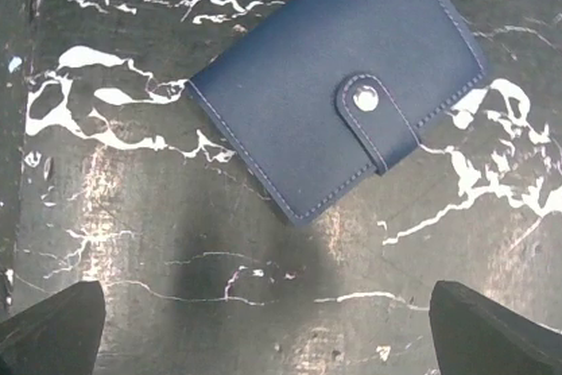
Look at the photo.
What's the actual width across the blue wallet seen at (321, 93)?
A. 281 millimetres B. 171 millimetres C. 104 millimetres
C. 104 millimetres

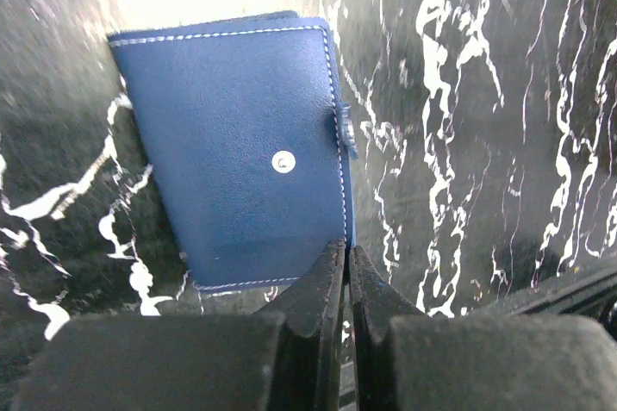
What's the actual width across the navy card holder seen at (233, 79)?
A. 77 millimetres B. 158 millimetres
A. 77 millimetres

